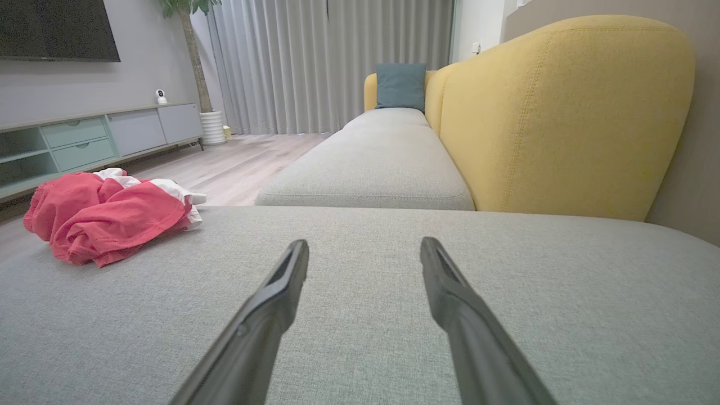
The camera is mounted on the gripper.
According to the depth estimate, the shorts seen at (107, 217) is 0.35 meters from the camera.
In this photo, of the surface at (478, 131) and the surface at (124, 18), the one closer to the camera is the surface at (478, 131).
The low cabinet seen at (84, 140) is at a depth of 1.87 meters.
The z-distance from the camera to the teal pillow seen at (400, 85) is 2.59 meters.
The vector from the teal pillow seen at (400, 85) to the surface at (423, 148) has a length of 1.93 meters.
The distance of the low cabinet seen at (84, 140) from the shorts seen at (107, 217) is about 2.29 meters.
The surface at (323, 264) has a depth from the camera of 0.31 meters.
